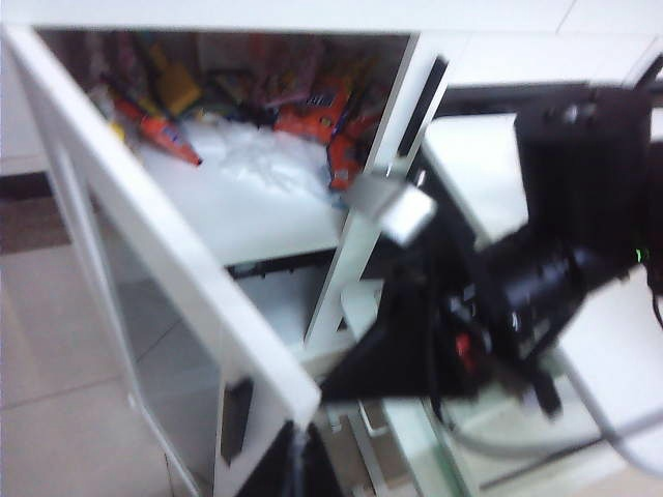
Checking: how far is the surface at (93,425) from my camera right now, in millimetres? 1016 mm
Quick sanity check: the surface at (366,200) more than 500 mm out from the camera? no
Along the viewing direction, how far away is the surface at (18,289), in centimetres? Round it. 116 cm
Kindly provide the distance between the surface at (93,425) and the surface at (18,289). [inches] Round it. 16 in
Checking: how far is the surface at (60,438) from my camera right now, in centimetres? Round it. 99 cm
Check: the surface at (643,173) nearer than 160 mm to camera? no
